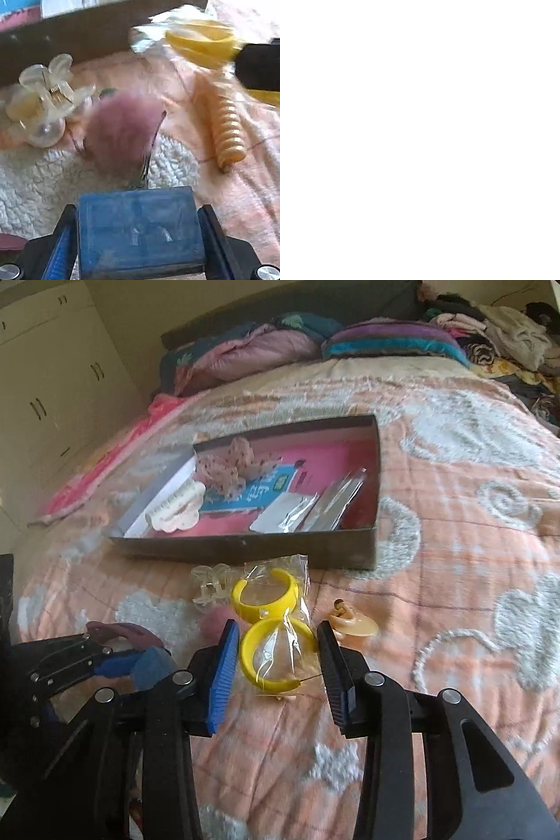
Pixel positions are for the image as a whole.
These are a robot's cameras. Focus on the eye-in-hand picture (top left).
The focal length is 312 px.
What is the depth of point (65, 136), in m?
0.17
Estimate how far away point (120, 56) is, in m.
0.20
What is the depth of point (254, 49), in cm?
11.2
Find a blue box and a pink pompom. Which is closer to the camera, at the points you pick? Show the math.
Blue box: at (140, 239), depth ≈ 9.6 cm
Pink pompom: at (125, 131), depth ≈ 14.0 cm
Depths: 9.6 < 14.0
Closer: blue box
